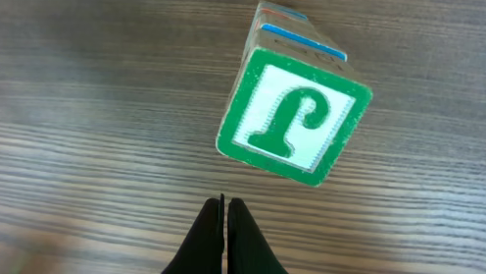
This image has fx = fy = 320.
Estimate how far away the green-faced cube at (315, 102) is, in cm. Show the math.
Physical size ≈ 3.0 cm
Edges: (238, 76), (360, 117)
Size in pixels = √((360 - 238)² + (117 - 76)²) = 129 px
Depth = focal length × physical size / size in pixels = 320 × 3.0 / 129 = 7.4 cm
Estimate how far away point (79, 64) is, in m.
0.242
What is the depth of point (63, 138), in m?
0.268
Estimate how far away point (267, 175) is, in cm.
25.8
